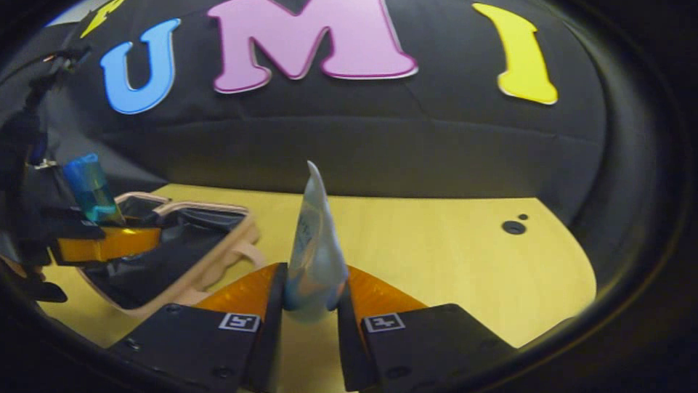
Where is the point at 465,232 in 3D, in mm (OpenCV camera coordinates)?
(221, 78, 389)

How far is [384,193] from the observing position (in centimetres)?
51.3

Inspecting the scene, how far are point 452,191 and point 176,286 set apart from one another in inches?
21.05

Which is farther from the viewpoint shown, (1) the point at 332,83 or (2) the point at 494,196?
(2) the point at 494,196

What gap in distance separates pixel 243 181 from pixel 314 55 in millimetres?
376

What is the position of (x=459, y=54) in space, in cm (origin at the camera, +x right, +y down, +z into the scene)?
(21.6, -27.6, 30.6)

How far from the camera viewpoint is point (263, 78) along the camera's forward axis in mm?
344

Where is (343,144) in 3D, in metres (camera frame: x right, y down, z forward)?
(-0.008, -0.111, 0.432)

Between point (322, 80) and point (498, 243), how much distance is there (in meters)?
0.453

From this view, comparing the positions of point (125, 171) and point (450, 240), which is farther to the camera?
point (125, 171)

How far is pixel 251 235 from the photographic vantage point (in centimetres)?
33.8

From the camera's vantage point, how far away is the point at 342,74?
0.343m

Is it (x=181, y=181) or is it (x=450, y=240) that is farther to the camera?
(x=181, y=181)

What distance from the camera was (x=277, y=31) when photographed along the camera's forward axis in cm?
29.4

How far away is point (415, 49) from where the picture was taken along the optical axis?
12.25 inches

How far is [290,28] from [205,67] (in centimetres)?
19.7

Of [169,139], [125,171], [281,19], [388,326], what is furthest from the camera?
[125,171]

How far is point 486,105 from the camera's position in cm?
35.7

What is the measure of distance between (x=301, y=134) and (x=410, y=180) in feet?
0.811

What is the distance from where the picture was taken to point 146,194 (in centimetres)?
41.7

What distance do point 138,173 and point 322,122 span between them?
66.9 cm

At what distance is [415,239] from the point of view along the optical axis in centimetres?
38.0

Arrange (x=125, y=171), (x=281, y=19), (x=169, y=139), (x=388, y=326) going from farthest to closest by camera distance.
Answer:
(x=125, y=171) > (x=169, y=139) > (x=281, y=19) > (x=388, y=326)
